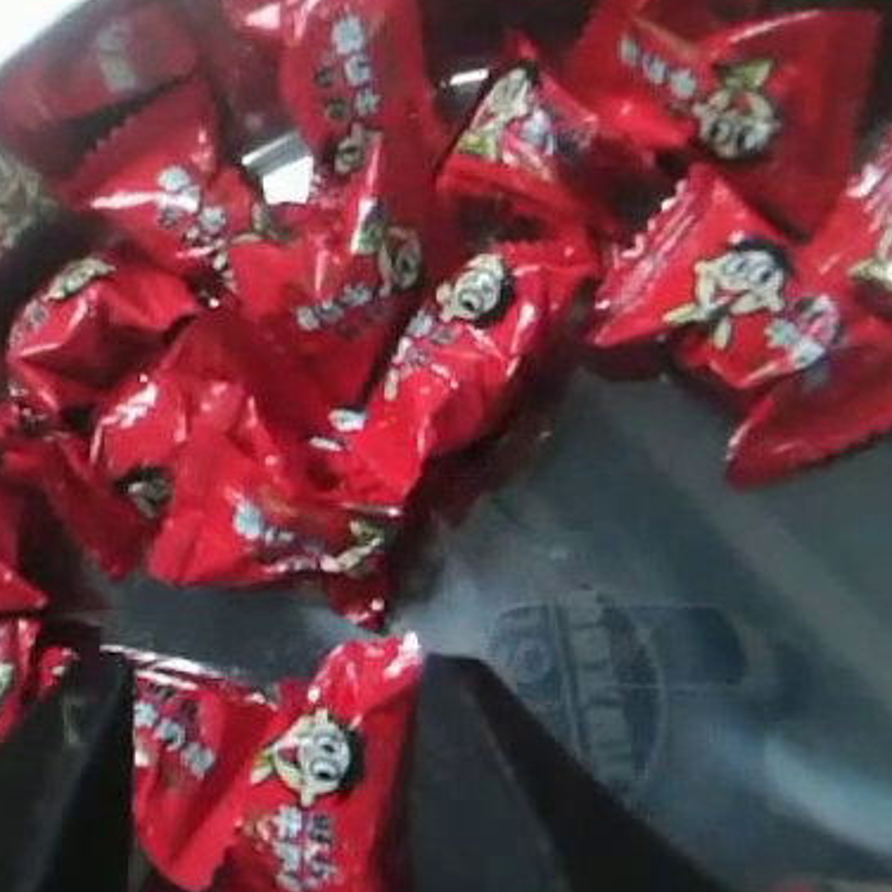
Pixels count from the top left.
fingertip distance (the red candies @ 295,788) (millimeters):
36
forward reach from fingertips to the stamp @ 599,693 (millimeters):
35
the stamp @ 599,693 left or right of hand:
right
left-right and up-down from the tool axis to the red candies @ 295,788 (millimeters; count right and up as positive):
2, -25
